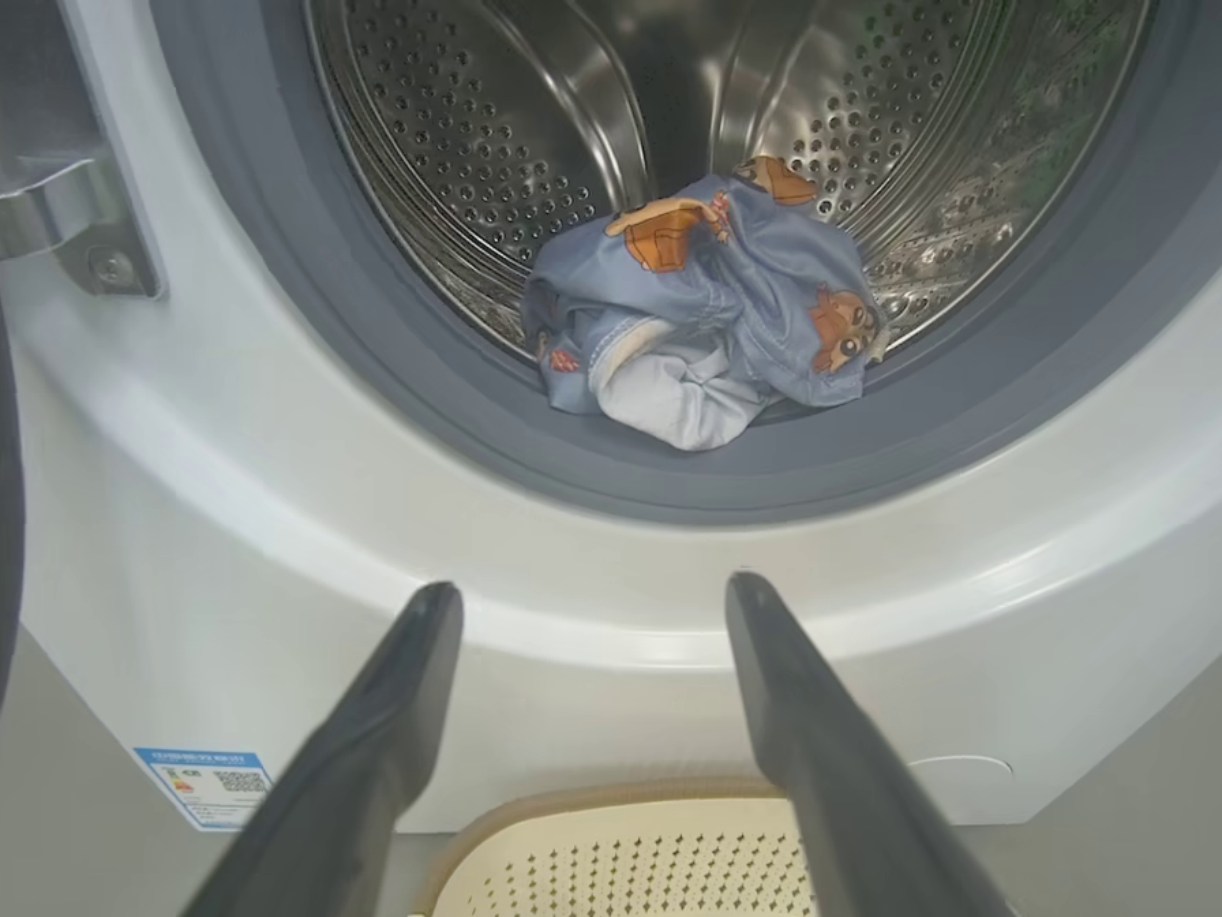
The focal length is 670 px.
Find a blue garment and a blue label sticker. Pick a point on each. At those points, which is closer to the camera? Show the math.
Blue garment: at (700, 309), depth ~ 28.4 cm
Blue label sticker: at (214, 782), depth ~ 38.1 cm
Depths: 28.4 < 38.1
Closer to the camera: blue garment
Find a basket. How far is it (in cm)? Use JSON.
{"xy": [640, 882], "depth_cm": 40.2}
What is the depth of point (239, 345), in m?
0.221
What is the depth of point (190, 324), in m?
0.215
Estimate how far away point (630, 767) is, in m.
0.376
